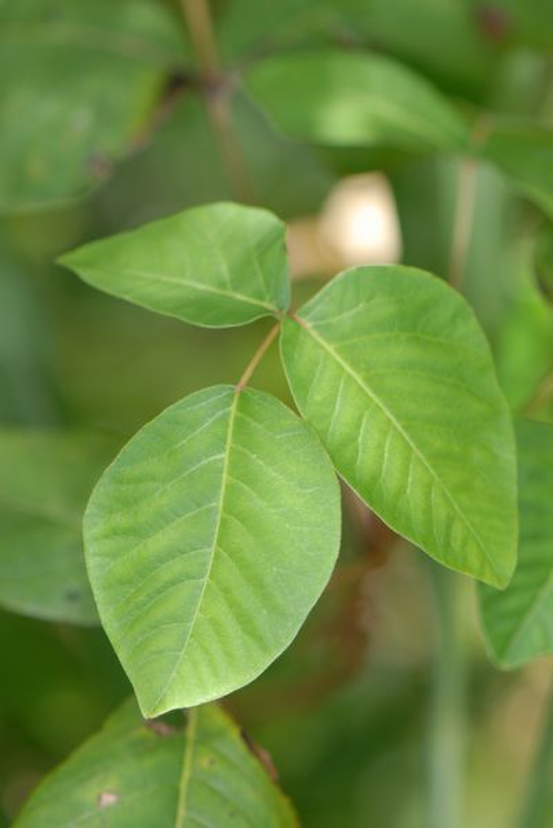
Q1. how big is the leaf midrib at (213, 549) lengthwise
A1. 0.078 m

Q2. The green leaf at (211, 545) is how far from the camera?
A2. 0.417 m

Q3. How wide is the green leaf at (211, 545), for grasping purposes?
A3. 0.057 m

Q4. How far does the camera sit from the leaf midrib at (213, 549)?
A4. 0.417 m

